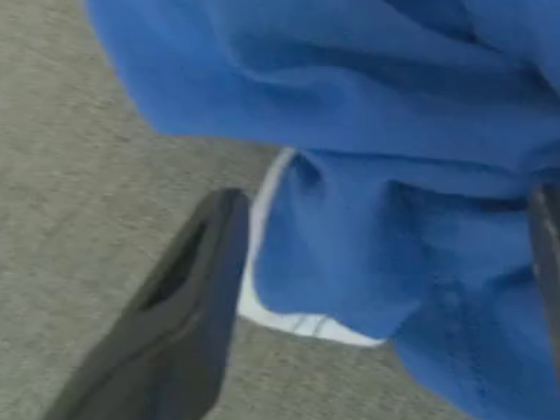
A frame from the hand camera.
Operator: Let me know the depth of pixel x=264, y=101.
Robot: 118 millimeters or so.
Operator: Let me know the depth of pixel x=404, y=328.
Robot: 146 millimeters or so.
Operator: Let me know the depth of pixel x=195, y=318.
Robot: 84 millimeters or so.
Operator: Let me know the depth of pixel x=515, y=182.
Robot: 113 millimeters or so.
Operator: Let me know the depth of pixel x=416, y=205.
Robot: 126 millimeters or so.
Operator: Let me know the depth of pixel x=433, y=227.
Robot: 127 millimeters or so.
